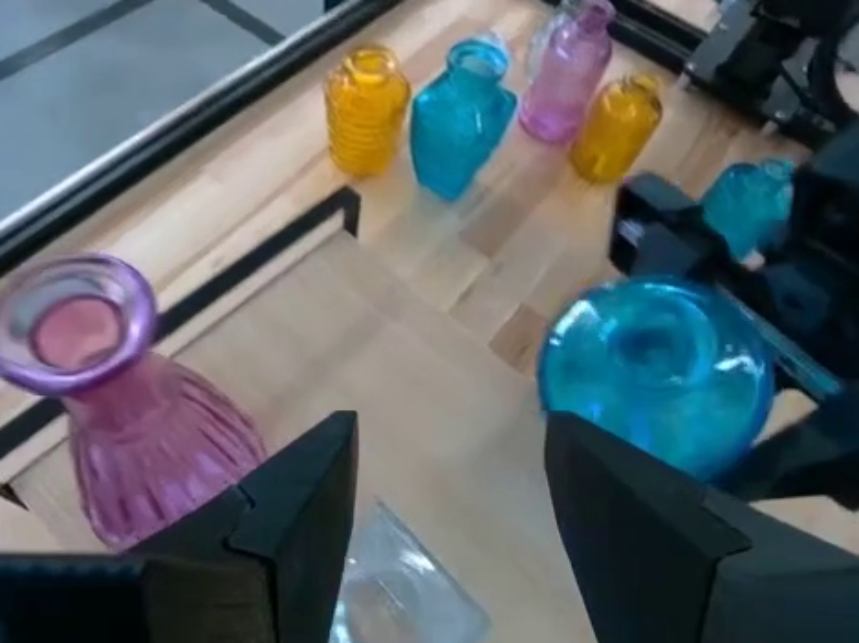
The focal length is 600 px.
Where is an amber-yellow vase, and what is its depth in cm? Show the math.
Location: (369, 88)
Endpoints: (367, 46), (367, 174)
Size in the image = 174 - 46 = 128 px
Actual size ~ 10.7 cm
Depth = focal length * actual size / size in the image = 600 * 10.7 / 128 = 50.2 cm
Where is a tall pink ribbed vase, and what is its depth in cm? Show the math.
Location: (576, 57)
Endpoints: (540, 55), (599, 81)
Size in the image = sqrt((599 - 540)**2 + (81 - 55)**2) = 64 px
Actual size ~ 6.0 cm
Depth = focal length * actual size / size in the image = 600 * 6.0 / 64 = 56.2 cm
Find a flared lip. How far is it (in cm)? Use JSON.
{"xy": [50, 381], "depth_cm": 12.2}
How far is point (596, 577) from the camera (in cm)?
8.6
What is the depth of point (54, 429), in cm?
23.3
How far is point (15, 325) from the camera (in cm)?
12.6
